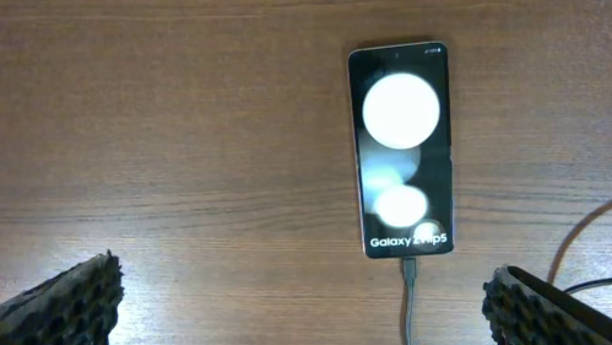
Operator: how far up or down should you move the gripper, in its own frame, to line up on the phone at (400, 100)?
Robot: You'd move 2.8 cm down.
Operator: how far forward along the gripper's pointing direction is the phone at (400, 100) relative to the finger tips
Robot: Roughly 20.6 cm ahead of the tips.
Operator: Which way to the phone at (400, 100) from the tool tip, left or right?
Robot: Right, no doubt.
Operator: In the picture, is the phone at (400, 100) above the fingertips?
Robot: Yes.
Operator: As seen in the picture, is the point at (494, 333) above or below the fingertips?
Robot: The point at (494, 333) appears below the fingertips in the picture.
